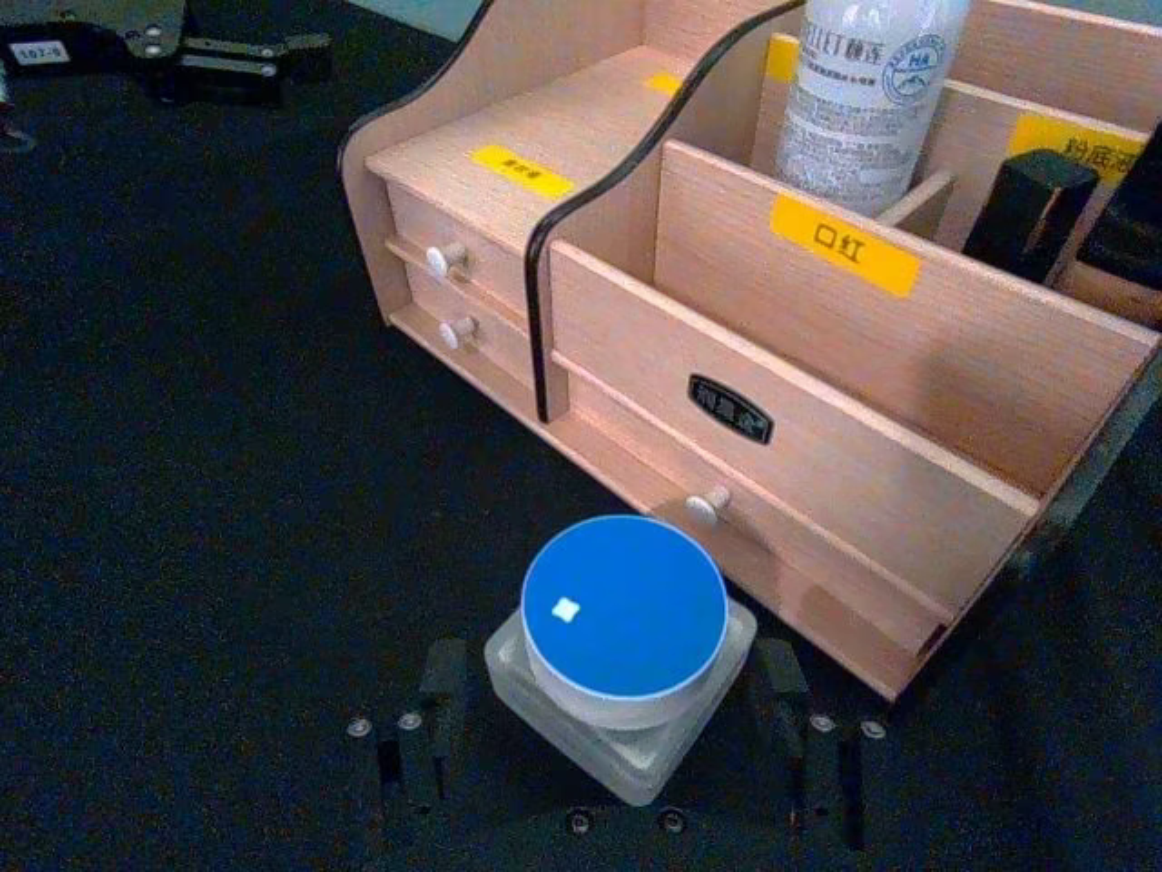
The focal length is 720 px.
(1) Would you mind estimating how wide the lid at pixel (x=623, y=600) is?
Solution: 52 millimeters
